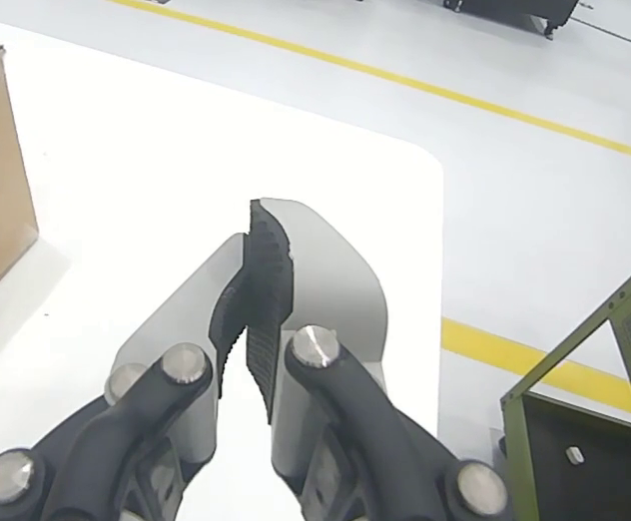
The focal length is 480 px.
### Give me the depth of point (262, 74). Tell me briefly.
2.08 m from the camera.

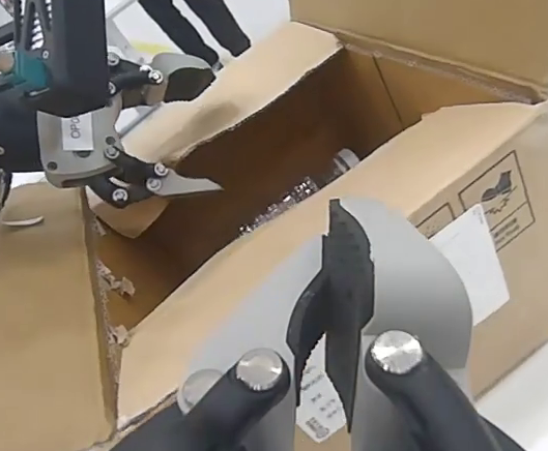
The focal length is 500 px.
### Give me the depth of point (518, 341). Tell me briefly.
0.28 m from the camera.

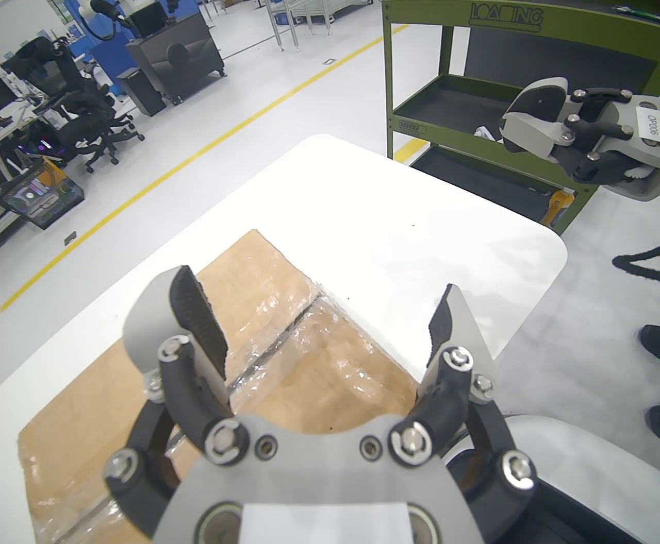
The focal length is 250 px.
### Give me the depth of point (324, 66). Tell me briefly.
2.60 m from the camera.

